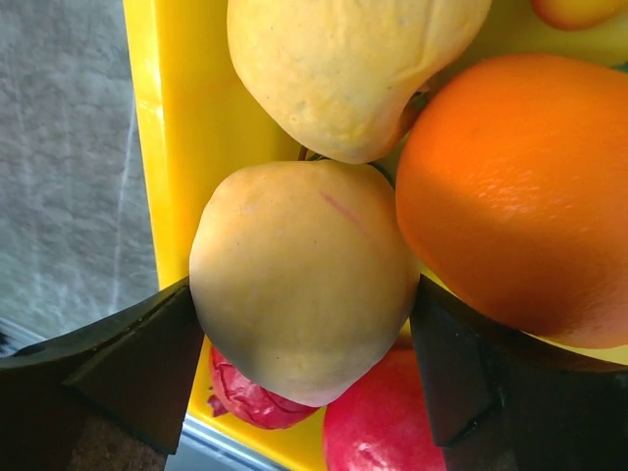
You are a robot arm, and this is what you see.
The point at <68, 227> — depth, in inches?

Around 10.9 in.

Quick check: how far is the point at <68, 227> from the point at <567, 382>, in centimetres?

Around 31.4 cm.

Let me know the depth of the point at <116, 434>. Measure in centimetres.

Around 8.1 cm.

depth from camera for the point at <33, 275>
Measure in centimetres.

Around 34.8 cm.

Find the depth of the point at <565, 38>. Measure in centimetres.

Around 10.8 cm.

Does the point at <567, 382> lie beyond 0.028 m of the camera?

Yes.

